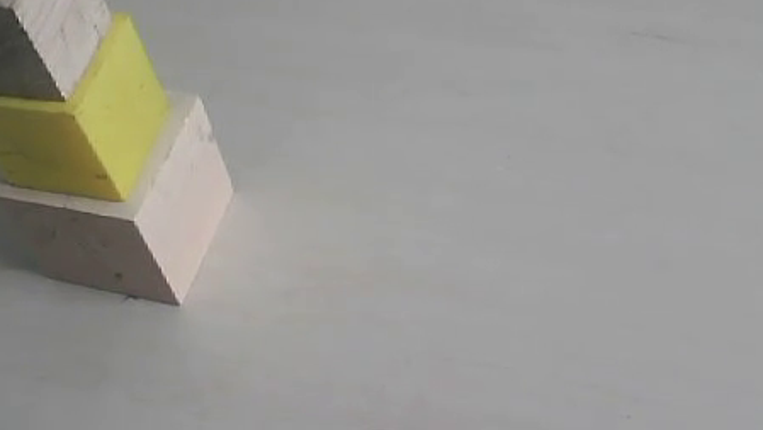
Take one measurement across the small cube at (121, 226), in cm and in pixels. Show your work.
Actual size ≈ 11.2 cm
Opposite edges: (42, 266), (227, 174)
Apparent size = √((227 − 42)² + (266 − 174)²) = 207 px
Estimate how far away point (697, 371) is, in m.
0.396
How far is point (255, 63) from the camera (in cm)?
55.0
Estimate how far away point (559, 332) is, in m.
0.416
